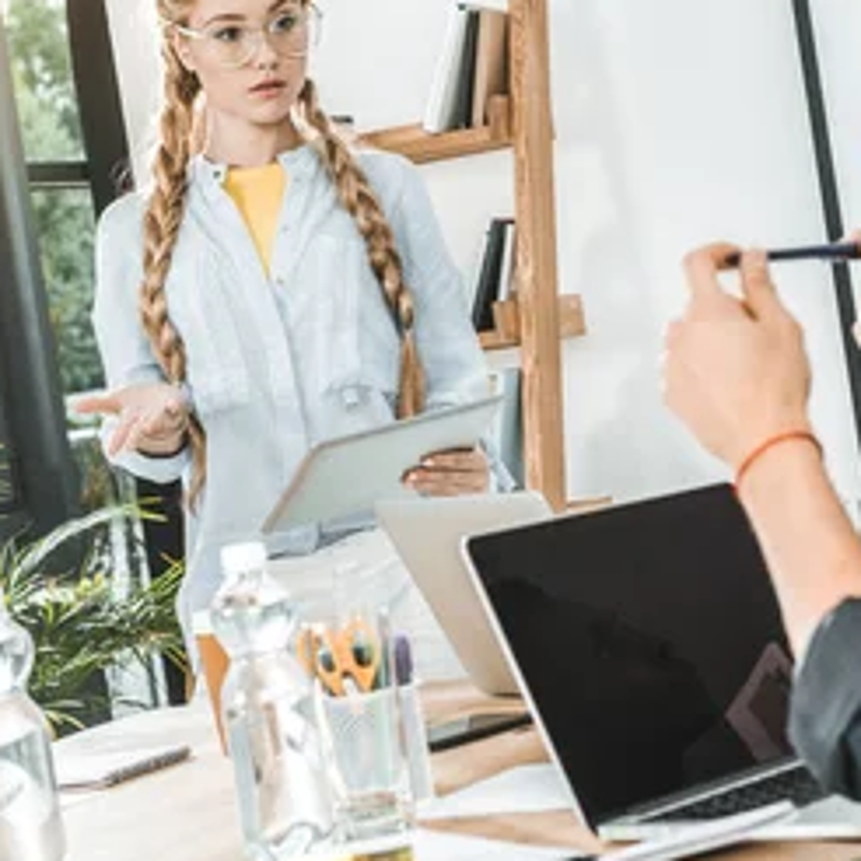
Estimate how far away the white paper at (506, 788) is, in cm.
175.6
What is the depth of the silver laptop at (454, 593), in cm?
207.6
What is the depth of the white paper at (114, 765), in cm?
222.1
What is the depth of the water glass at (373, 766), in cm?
163.4
